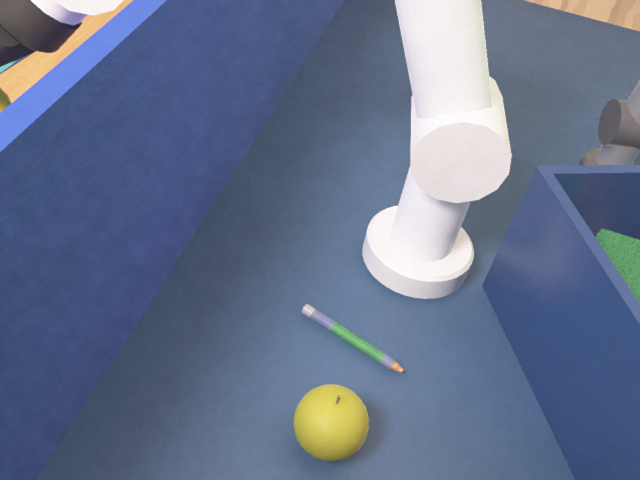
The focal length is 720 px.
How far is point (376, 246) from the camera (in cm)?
76.4
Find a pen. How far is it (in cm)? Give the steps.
Location: (352, 338)
Endpoints: (303, 307), (405, 372)
Size in pixels = sqrt((405 - 303)^2 + (372 - 307)^2) = 121 px
Physical size: about 12.0 cm
Distance = focal length * physical size / size in pixels = 720 * 12.0 / 121 = 71.4 cm
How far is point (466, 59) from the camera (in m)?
0.60
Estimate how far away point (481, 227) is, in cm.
86.8
